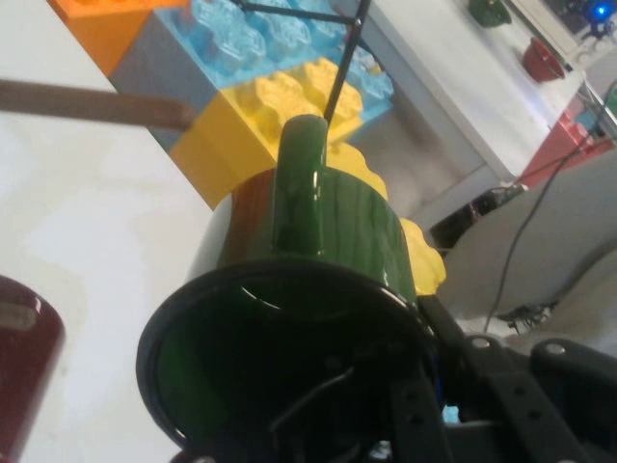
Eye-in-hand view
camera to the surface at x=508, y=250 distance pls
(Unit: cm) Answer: ~106.2 cm.
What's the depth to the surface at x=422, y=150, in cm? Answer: ~218.5 cm.
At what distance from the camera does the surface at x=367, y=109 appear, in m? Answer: ~1.079 m.
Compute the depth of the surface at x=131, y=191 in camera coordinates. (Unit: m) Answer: ~0.504 m.
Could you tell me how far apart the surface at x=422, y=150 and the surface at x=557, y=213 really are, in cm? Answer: ~118.9 cm.
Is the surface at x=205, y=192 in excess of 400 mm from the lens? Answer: Yep.
